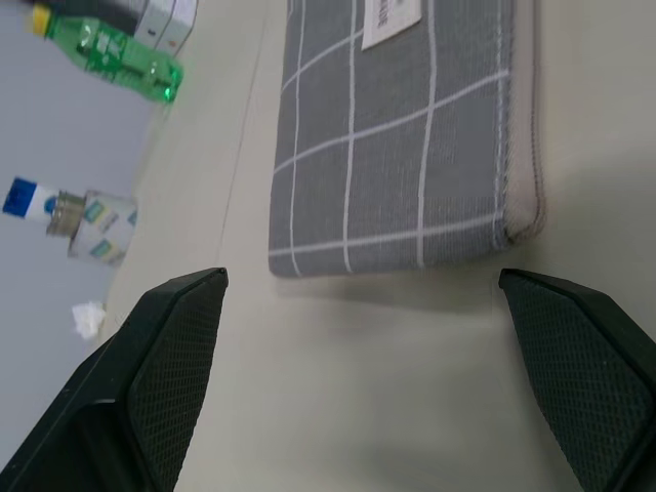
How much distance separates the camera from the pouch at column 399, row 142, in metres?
Roughly 0.12 m from the viewpoint.
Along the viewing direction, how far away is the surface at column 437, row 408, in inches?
That's 4 in.
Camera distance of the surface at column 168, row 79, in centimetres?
I'd say 49 cm.
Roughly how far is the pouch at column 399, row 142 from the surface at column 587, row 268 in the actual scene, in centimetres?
6 cm or so.
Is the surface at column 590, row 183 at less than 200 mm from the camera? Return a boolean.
True
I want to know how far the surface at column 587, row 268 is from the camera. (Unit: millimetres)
Approximately 87 mm.
